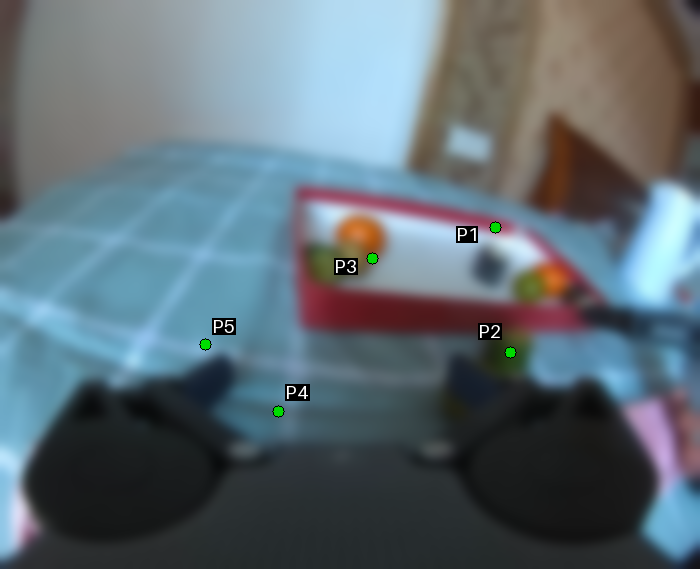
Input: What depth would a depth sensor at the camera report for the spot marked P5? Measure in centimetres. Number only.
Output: 16.9
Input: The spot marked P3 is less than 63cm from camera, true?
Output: yes
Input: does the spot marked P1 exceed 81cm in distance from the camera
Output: no
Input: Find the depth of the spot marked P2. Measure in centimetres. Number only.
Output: 17.1
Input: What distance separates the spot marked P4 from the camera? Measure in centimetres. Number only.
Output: 14.4
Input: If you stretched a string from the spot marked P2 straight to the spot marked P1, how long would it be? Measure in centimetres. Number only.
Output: 27.5
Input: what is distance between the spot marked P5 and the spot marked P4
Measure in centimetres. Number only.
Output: 5.9
